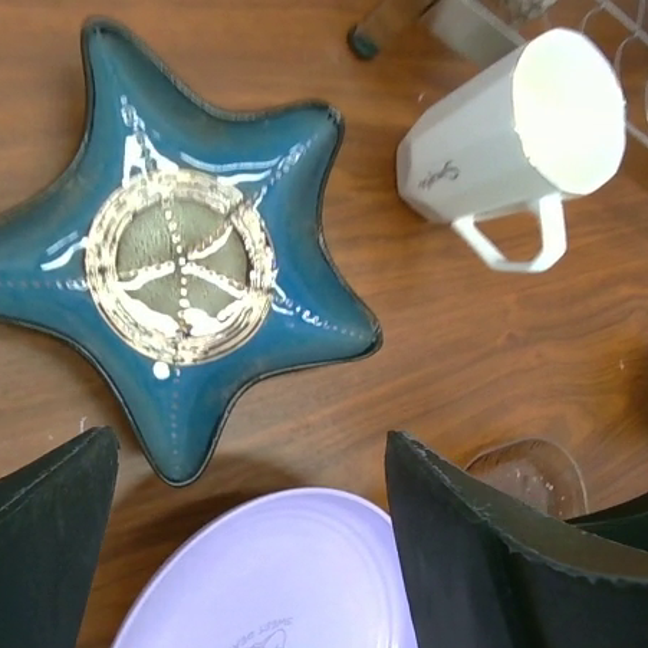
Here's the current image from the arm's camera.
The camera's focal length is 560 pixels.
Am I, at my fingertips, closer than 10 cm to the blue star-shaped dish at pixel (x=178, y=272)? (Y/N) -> N.
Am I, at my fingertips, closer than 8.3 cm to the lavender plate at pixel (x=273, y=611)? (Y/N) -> N.
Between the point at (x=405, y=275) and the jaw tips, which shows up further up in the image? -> The point at (x=405, y=275).
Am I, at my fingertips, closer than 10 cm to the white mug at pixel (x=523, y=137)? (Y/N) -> N.
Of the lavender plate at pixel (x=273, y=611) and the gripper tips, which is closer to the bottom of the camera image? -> The lavender plate at pixel (x=273, y=611).
